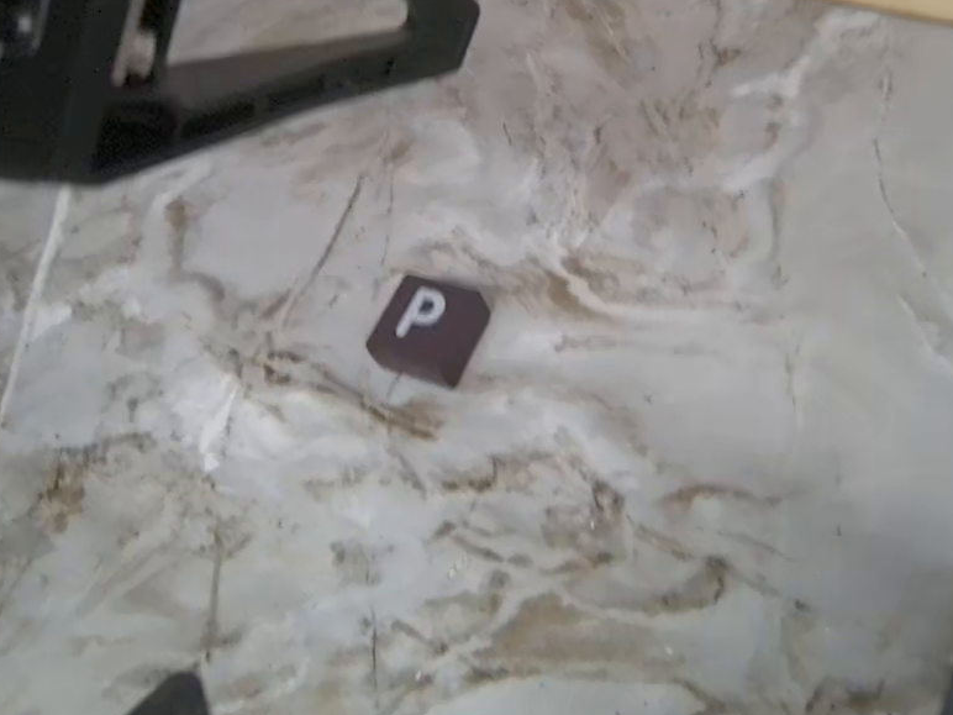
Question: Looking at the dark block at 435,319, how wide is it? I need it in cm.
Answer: Around 3.3 cm

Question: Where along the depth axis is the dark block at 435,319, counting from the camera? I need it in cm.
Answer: Around 28.0 cm

